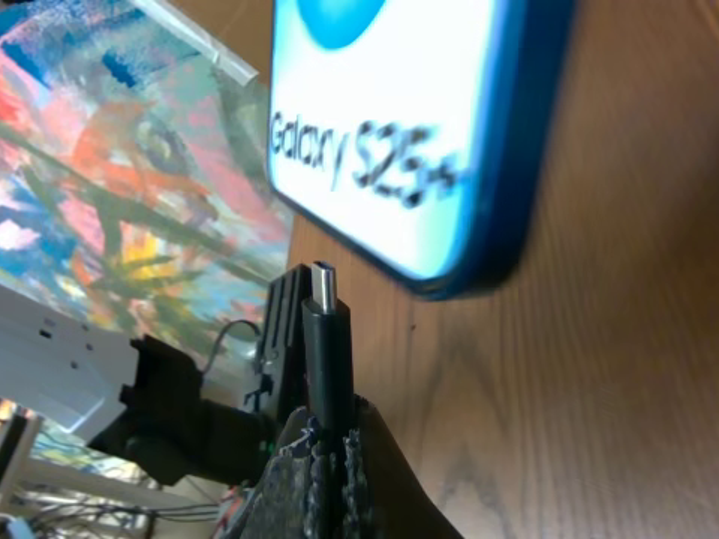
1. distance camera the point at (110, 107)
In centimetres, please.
81.2 cm
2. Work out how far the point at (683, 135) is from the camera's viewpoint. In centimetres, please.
30.6 cm
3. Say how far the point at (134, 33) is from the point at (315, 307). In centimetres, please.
79.1 cm
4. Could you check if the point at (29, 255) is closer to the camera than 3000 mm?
Yes
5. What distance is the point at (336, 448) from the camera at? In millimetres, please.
82 mm
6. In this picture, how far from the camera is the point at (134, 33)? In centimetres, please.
70.4 cm
